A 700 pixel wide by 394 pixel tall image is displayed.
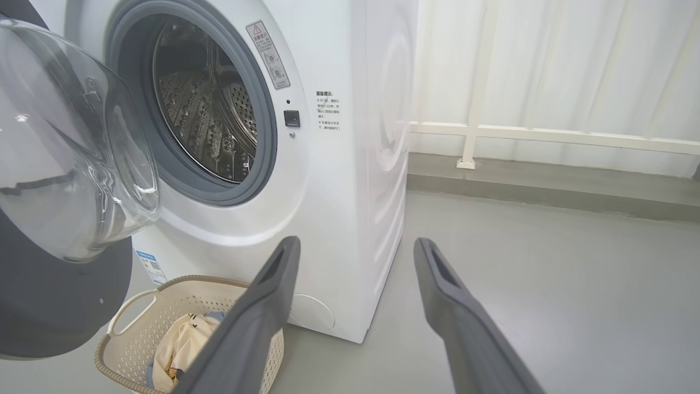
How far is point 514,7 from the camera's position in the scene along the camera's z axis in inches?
40.97

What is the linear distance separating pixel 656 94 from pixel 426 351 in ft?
3.827

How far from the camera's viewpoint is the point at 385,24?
1.431ft

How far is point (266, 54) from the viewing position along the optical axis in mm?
388

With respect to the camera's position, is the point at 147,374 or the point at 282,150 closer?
the point at 282,150

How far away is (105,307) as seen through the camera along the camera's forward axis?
34.1cm

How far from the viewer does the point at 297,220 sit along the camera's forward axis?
1.550 feet

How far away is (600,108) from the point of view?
40.94 inches

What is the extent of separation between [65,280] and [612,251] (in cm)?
121.1

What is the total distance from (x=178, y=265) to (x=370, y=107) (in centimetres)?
57.2

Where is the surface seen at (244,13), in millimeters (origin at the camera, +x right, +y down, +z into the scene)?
(-133, -229, 376)

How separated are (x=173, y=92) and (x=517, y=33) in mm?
1137

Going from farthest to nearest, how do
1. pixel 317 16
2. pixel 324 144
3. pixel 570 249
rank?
pixel 570 249, pixel 324 144, pixel 317 16

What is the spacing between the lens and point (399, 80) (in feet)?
1.905

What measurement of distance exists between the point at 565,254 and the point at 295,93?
881 millimetres

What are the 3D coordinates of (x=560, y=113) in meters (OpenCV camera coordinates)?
(0.797, -0.318, 1.111)

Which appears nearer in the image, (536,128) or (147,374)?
(147,374)

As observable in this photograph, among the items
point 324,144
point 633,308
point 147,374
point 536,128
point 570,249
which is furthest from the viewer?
point 536,128

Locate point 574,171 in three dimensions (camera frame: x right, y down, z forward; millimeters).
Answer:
(906, -104, 1166)

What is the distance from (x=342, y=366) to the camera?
56.0cm

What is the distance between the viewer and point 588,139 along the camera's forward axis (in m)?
1.085

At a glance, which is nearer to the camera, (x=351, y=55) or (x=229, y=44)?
(x=351, y=55)

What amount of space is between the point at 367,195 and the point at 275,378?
15.56 inches
